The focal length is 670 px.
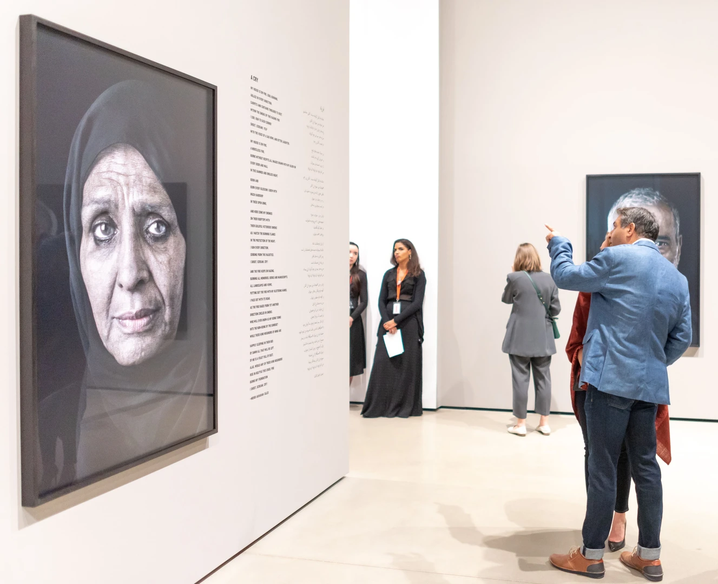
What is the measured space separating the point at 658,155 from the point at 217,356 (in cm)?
552

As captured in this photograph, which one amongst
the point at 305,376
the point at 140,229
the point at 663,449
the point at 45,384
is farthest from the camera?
the point at 305,376

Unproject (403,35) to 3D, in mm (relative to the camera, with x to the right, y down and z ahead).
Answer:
(475, -2716, 7051)

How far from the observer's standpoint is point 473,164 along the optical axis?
718 cm

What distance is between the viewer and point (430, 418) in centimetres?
668

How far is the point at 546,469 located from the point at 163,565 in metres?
3.11

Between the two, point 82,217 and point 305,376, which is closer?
point 82,217

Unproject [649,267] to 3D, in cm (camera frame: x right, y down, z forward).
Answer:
(127, -11, 291)

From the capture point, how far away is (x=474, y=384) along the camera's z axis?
720 centimetres

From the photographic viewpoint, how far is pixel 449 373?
728 centimetres

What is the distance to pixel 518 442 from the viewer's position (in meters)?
5.72

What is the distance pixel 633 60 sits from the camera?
6793 mm

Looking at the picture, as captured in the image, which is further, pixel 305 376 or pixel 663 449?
pixel 305 376

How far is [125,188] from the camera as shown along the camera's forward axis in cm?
233

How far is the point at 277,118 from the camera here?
3582 millimetres

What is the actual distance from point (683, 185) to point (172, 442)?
5.87 meters

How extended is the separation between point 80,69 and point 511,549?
2.88m

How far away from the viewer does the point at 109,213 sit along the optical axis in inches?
88.5

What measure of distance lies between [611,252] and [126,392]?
2.07m

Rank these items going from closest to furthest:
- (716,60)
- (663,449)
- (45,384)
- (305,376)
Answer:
1. (45,384)
2. (663,449)
3. (305,376)
4. (716,60)

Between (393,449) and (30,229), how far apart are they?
3968mm

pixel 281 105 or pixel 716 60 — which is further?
pixel 716 60

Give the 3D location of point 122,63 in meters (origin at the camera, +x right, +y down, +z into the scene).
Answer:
(-0.83, -0.80, 2.32)
